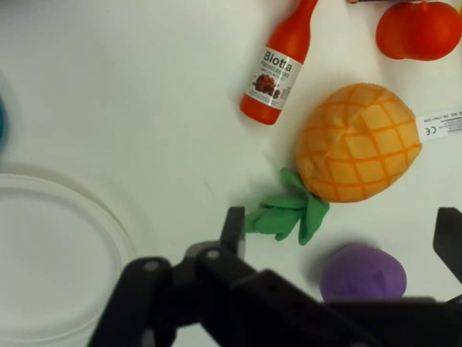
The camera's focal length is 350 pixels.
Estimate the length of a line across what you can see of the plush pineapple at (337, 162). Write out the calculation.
True size ≈ 15.0 cm
Endpoints: (267, 233), (400, 100)
Size in pixels = √((400 - 267)² + (233 - 100)²) = 188 px
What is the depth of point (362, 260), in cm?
33.8
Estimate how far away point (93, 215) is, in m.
0.295
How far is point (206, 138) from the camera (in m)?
0.301
